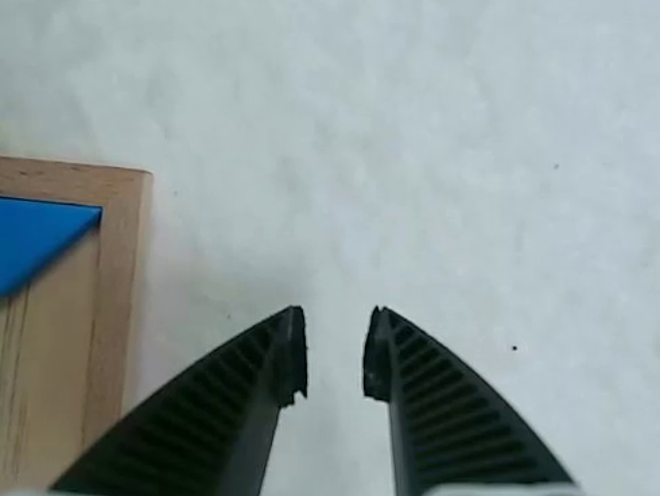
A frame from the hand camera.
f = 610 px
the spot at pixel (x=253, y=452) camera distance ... 10 cm
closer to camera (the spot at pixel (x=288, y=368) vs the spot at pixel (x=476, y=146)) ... the spot at pixel (x=288, y=368)
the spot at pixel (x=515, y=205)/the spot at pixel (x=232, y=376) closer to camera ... the spot at pixel (x=232, y=376)
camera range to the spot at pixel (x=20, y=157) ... 16 cm
